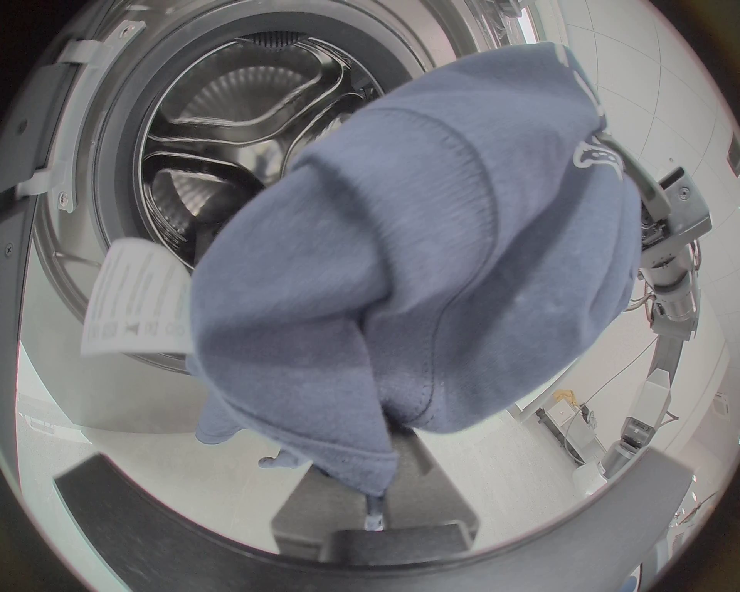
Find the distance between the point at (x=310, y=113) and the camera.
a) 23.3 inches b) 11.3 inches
b) 11.3 inches
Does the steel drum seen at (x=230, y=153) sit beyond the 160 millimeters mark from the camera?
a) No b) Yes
b) Yes
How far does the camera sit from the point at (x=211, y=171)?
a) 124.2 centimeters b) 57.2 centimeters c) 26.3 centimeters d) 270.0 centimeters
c) 26.3 centimeters
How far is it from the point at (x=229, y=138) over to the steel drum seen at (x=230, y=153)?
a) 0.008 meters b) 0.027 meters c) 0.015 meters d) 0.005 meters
b) 0.027 meters
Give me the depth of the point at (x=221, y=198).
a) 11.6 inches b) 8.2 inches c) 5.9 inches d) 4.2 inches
a) 11.6 inches
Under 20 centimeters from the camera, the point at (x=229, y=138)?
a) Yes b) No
b) No
